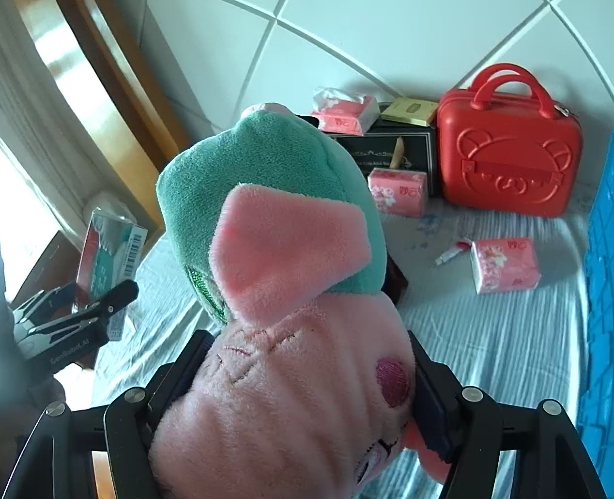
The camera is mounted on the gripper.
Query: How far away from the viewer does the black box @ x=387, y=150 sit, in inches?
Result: About 22.8 in from the camera.
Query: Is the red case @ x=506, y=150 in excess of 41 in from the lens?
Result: No.
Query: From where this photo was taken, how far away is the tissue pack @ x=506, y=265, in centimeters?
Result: The depth is 41.6 cm.
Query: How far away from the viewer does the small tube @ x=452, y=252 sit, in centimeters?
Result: Around 52.2 cm.
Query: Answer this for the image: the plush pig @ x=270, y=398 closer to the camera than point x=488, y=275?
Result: Yes.
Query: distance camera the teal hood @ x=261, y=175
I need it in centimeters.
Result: 9.5 cm.
